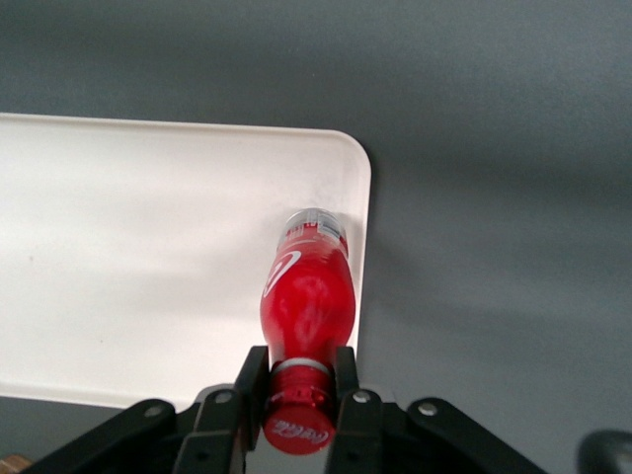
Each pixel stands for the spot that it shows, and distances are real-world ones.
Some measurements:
distance the spot at (x=476, y=420) to the spot at (x=266, y=207) ... 27.5 cm
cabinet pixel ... No cabinet in this image
